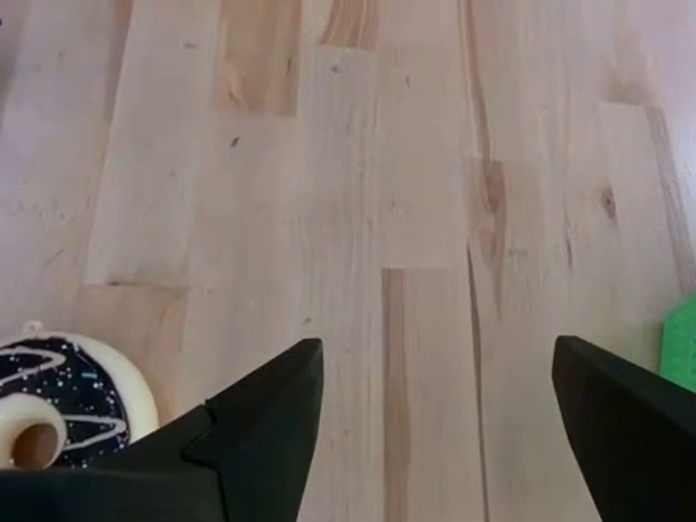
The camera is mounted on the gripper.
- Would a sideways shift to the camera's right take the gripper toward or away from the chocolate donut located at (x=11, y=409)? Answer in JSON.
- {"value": "away from"}
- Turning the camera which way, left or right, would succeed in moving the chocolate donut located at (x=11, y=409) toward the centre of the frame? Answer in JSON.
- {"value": "left"}
